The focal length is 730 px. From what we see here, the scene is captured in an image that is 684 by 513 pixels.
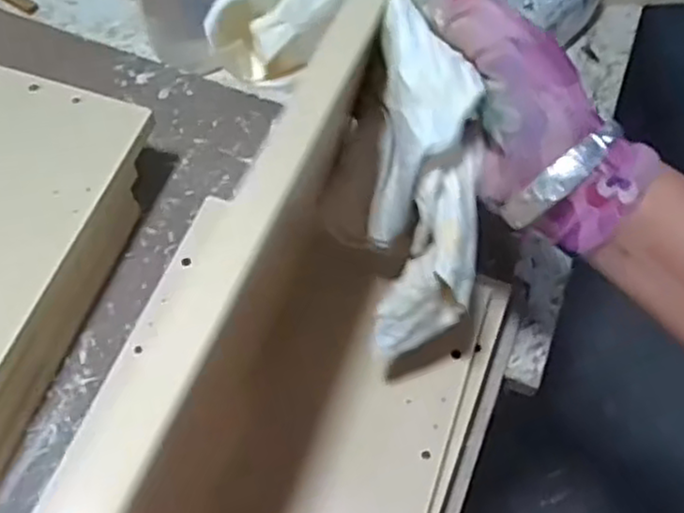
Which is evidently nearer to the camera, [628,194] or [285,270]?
[628,194]

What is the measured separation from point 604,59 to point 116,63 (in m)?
0.429

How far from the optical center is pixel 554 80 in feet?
0.972

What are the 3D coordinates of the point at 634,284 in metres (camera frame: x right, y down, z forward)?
(0.130, 0.012, 0.322)

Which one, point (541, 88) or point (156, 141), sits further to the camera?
point (156, 141)

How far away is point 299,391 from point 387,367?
0.054m

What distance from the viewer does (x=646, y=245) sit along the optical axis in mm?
307

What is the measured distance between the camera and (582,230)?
0.315 m

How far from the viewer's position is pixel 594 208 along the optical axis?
1.005 ft

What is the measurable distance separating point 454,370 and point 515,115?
18.1cm

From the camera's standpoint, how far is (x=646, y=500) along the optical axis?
1299 mm

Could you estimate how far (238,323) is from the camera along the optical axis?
0.426 m

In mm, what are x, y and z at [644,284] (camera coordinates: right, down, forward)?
(132, 12, 318)

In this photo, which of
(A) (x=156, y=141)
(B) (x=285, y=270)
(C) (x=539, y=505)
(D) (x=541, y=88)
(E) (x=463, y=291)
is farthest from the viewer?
(C) (x=539, y=505)

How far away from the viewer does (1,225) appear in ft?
1.566

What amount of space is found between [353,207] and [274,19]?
0.356 ft

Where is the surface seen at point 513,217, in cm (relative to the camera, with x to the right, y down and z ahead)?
(7.5, -1.7, 31.7)

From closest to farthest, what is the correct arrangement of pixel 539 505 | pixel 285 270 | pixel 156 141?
pixel 285 270, pixel 156 141, pixel 539 505

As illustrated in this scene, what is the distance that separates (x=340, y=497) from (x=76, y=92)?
31.1cm

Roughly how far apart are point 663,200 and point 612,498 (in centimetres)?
118.8

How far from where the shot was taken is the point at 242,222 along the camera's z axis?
9.36 inches

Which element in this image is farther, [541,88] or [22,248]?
[22,248]

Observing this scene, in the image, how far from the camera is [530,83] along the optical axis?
0.294 meters
